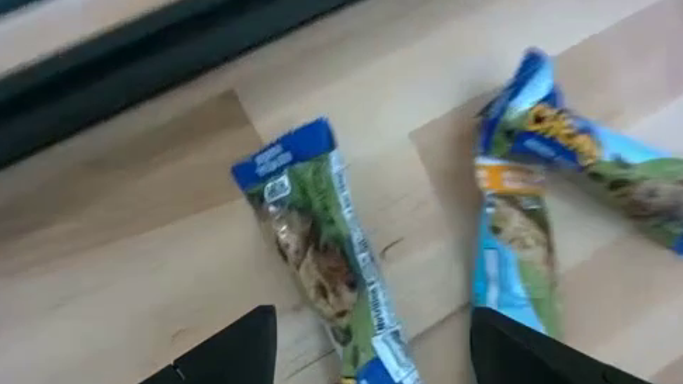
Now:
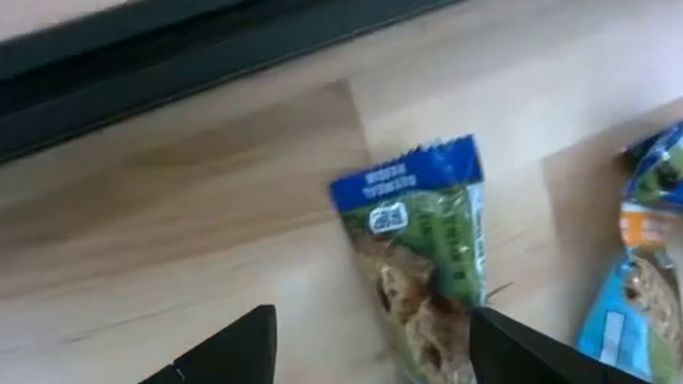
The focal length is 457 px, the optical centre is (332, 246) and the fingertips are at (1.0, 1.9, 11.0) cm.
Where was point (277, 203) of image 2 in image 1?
[194, 188]
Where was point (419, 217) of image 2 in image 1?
[298, 183]
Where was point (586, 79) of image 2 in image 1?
[439, 65]
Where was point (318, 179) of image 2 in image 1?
[223, 166]
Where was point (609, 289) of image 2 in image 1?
[482, 230]
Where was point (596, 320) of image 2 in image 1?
[479, 260]
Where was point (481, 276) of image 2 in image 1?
[349, 221]
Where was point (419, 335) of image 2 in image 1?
[310, 276]
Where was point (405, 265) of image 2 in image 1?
[293, 222]
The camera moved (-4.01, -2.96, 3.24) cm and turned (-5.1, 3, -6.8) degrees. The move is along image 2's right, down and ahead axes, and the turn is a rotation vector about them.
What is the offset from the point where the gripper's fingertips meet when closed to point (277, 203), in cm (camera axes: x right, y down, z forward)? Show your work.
Same point in image 1: (194, 188)
Lens distortion: small
Corrected for the turn = (194, 188) rotated by (5.1, -3, 6.8) degrees = (175, 127)
Parallax in x = 175 − 277 = -102 px
Pixels from centre = 175 − 332 = -157 px
Depth = (focal length × move right − pixels from centre × move ahead) ÷ parallax = (457 × (-4.01) − (-157) × 3.24) ÷ (-102) = (-1832.57 − (-508.68)) ÷ (-102) = -1323.89 ÷ (-102) = 13.0 cm
Right of the camera = (x − centre x) × depth ÷ focal length = (277 − 332) × 13.0 ÷ 457 = -1.6 cm
Down from the camera = (y − centre y) × depth ÷ focal length = (203 − 246) × 13.0 ÷ 457 = -1.2 cm
From the fingertips = (right, down, depth) − fingertips = (-1.6, -1.2, 13.0) − (1.0, 1.9, 11.0) = (-2.6, -3.1, 2.0) cm
Between the fingers? no
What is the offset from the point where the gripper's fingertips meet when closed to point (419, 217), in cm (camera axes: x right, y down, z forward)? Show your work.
Same point in image 1: (298, 183)
Lens distortion: small
Corrected for the turn = (298, 183) rotated by (5.1, -3, 6.8) degrees = (283, 135)
Parallax in x = 283 − 419 = -136 px
Pixels from centre = 283 − 332 = -49 px
Depth = (focal length × move right − pixels from centre × move ahead) ÷ parallax = (457 × (-4.01) − (-49) × 3.24) ÷ (-136) = (-1832.57 − (-158.76)) ÷ (-136) = -1673.81 ÷ (-136) = 12.3 cm
Right of the camera = (x − centre x) × depth ÷ focal length = (419 − 332) × 12.3 ÷ 457 = 2.3 cm
Down from the camera = (y − centre y) × depth ÷ focal length = (217 − 246) × 12.3 ÷ 457 = -0.8 cm
From the fingertips = (right, down, depth) − fingertips = (2.3, -0.8, 12.3) − (1.0, 1.9, 11.0) = (1.3, -2.7, 1.3) cm
Between the fingers? no
